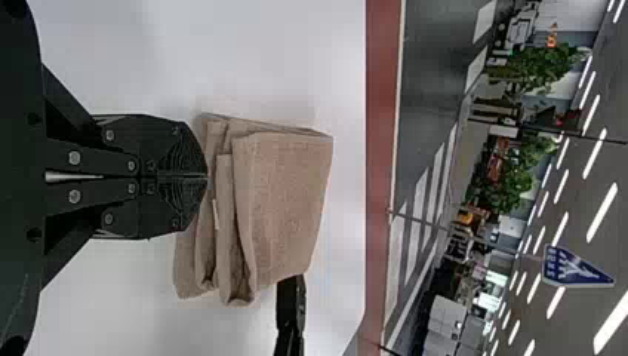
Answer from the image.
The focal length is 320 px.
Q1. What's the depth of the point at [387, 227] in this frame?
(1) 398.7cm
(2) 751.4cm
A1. 1

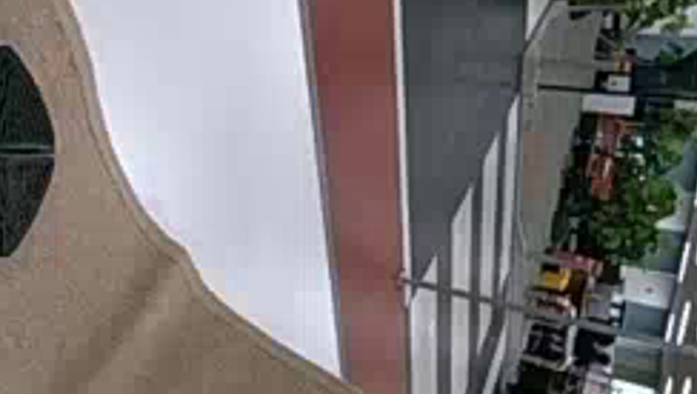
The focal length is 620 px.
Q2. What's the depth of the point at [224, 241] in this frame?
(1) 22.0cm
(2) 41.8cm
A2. 2

